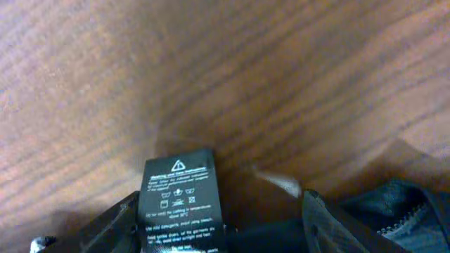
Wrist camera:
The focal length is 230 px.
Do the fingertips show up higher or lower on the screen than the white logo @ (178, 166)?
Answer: Lower
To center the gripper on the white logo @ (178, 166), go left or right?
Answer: Left
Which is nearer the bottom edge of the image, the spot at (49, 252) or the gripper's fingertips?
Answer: The spot at (49, 252)
